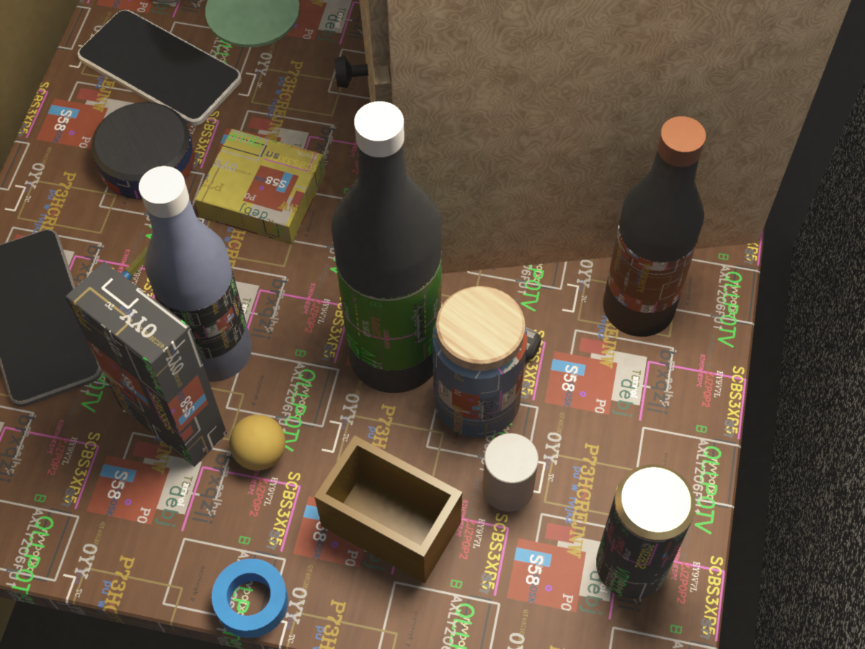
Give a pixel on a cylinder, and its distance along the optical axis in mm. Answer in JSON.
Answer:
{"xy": [509, 471], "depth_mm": 955}

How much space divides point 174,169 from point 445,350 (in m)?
0.225

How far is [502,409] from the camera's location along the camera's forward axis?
992 millimetres

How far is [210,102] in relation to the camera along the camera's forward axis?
118.5cm

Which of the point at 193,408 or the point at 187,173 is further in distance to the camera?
the point at 187,173

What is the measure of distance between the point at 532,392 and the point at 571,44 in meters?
0.301

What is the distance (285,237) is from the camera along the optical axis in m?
1.113

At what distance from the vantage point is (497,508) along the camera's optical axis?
1000mm

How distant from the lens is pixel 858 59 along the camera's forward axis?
7.590 ft

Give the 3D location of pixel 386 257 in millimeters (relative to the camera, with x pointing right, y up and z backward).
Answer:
(-31, 45, -882)

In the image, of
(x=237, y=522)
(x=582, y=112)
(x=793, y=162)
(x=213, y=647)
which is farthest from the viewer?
(x=793, y=162)

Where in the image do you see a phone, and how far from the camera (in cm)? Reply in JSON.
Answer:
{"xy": [159, 66], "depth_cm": 120.6}

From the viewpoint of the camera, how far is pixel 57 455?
1027mm

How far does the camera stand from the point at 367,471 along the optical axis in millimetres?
1000

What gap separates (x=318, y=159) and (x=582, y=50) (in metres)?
0.323

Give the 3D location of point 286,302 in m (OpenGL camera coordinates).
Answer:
(-0.121, 0.018, -1.093)

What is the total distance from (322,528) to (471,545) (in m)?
0.114

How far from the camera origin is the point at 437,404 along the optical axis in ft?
3.352

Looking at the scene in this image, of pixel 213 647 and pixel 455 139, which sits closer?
pixel 455 139
